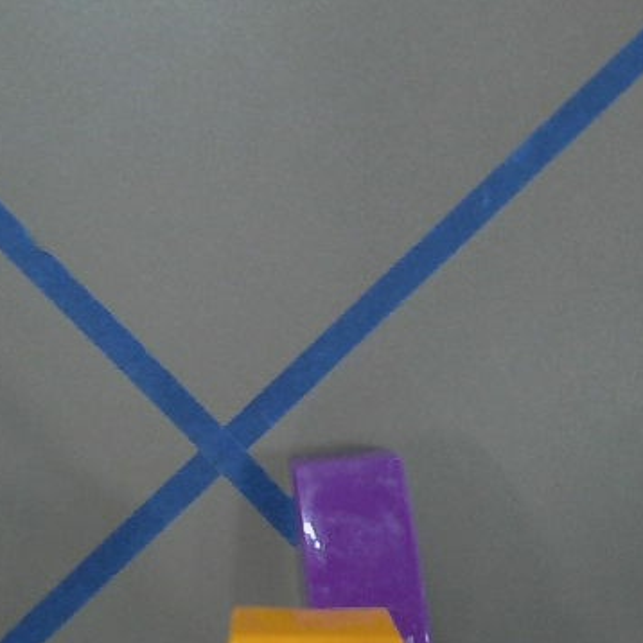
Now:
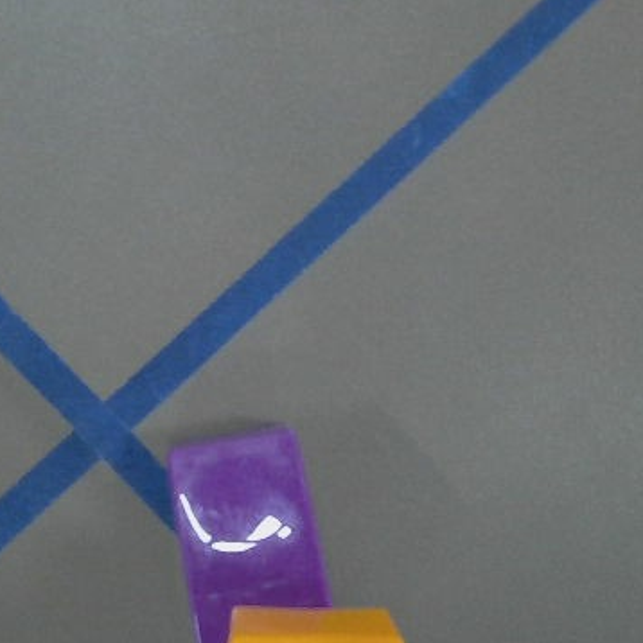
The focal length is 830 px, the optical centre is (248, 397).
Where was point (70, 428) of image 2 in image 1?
[196, 449]
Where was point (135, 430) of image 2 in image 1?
[250, 450]
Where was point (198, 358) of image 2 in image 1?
[302, 389]
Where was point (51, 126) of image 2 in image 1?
[177, 198]
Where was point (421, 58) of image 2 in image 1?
[488, 131]
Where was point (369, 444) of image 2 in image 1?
[448, 460]
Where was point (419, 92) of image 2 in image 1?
[487, 160]
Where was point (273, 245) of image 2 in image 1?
[365, 292]
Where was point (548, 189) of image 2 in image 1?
[600, 239]
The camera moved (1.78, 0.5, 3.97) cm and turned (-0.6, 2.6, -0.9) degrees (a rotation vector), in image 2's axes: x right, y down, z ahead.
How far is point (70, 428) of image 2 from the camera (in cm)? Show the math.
Match in image 1: (196, 449)
Lens distortion: small
With the camera's turn undone = (196, 449) rotated by (0.6, -2.6, 0.9) degrees = (157, 439)
Parallax in x = 157 - 70 = 87 px
Pixels from centre = 157 - 248 = -91 px
Depth = (focal length · move right - pixels from centre · move ahead) / parallax = (830 · 1.78 - (-91) · 3.97) / 87 = (1477.4 - (-361.27)) / 87 = 1838.67 / 87 = 21.1 cm
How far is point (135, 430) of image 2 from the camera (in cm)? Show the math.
Match in image 1: (250, 450)
Lens distortion: small
With the camera's turn undone = (250, 450) rotated by (0.6, -2.6, 0.9) degrees = (212, 441)
Parallax in x = 212 - 135 = 77 px
Pixels from centre = 212 - 248 = -36 px
Depth = (focal length · move right - pixels from centre · move ahead) / parallax = (830 · 1.78 - (-36) · 3.97) / 77 = (1477.4 - (-142.92)) / 77 = 1620.32 / 77 = 21.0 cm
